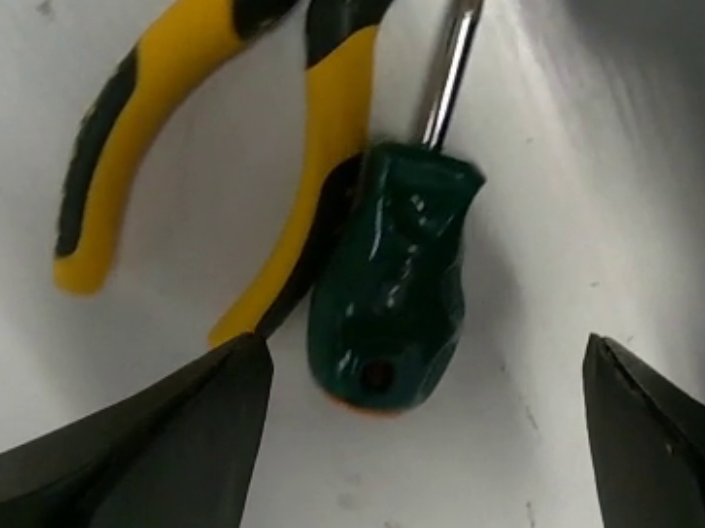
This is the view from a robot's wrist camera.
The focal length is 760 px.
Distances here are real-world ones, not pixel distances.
(1) Next, the distance between the spot at (507, 146) and the spot at (657, 358).
Solution: In the real scene, the spot at (507, 146) and the spot at (657, 358) are separated by 7.0 centimeters, point to point.
(2) In this picture, how far from the camera is the spot at (364, 346)?
Solution: Looking through the camera, the spot at (364, 346) is about 16.0 centimeters away.
(3) Does the spot at (478, 468) or the spot at (507, 146) sit farther from the camera?
Solution: Between the spot at (478, 468) and the spot at (507, 146), the object deeper in the scene is the spot at (478, 468).
